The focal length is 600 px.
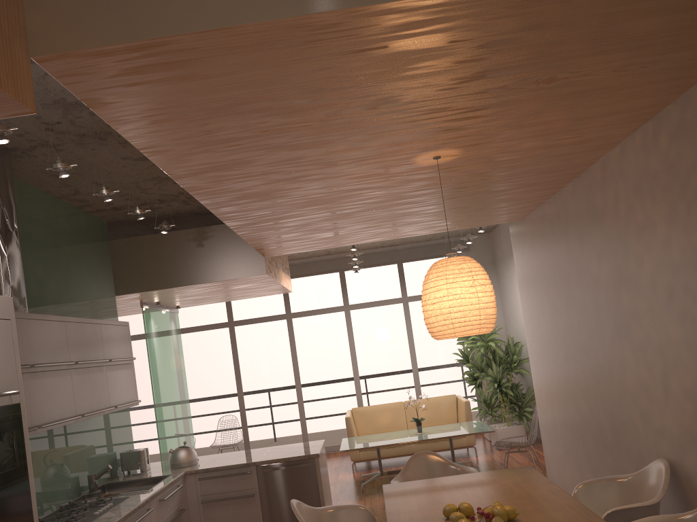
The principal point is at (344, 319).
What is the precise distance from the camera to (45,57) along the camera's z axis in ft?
5.98

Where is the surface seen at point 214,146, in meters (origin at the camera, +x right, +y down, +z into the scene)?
(-0.59, -0.80, 2.76)

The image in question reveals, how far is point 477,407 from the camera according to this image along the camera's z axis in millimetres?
9407

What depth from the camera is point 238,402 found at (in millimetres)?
10431

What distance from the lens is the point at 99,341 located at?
4.70 metres

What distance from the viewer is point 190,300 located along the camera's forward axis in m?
7.49

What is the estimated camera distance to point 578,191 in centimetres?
442

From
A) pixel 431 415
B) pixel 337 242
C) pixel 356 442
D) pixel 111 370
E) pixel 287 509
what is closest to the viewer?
pixel 111 370

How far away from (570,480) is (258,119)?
4.54 metres

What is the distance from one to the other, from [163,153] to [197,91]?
0.66m

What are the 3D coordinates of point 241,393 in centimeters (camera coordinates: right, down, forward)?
(-177, 129, 1043)

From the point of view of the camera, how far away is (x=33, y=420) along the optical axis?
3.64 meters

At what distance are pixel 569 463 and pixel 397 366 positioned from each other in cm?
501

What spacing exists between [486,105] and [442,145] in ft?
1.68

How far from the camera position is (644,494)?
12.2 feet

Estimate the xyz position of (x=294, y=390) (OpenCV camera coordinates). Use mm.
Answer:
(-863, 1235, 10407)

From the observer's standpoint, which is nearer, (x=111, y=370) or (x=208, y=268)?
(x=111, y=370)

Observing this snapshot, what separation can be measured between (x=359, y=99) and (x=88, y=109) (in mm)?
1948

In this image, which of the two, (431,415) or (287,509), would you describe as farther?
(431,415)

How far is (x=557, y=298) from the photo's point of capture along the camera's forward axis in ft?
17.1

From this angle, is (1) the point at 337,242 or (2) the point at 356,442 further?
(2) the point at 356,442

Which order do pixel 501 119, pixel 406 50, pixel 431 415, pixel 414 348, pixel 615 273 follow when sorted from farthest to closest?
pixel 414 348
pixel 431 415
pixel 615 273
pixel 501 119
pixel 406 50

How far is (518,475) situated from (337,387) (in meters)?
6.60
